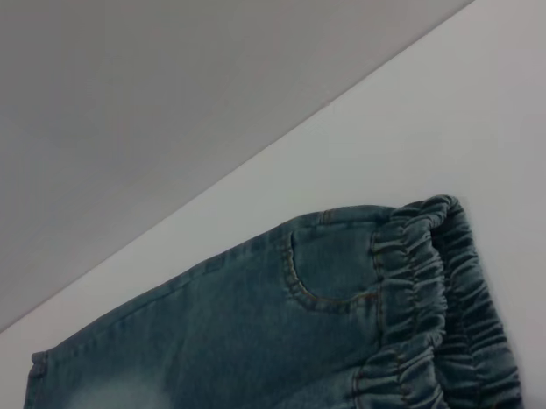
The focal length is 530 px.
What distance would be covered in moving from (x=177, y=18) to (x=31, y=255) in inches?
13.76

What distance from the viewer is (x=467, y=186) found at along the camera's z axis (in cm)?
32.0

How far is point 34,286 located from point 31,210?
0.152 metres

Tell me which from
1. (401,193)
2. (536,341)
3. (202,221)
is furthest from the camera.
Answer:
(202,221)

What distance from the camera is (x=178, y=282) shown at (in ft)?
1.551

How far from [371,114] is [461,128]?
85 mm

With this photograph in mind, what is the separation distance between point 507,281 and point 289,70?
0.239 metres

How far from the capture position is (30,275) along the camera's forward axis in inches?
24.80

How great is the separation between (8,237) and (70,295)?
0.341 feet

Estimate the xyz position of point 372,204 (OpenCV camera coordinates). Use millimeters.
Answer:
(69, 0, 366)

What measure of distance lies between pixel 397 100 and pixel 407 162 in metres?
0.062

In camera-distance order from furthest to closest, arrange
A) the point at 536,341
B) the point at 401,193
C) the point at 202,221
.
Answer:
the point at 202,221 > the point at 401,193 > the point at 536,341

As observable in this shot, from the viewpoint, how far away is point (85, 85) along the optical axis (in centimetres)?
42.1

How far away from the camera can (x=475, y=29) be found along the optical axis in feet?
1.242

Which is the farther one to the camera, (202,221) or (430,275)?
(202,221)

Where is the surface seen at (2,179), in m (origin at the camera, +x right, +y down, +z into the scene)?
(-0.251, -0.023, 0.501)

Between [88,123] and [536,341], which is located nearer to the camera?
[536,341]

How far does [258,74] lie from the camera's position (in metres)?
0.428

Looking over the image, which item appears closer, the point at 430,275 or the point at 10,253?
the point at 430,275

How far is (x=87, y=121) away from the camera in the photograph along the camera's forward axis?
1.482 feet

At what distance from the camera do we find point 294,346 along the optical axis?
34.4cm

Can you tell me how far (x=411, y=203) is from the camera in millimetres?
325

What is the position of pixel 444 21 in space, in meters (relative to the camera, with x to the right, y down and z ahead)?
(0.131, -0.139, 0.405)
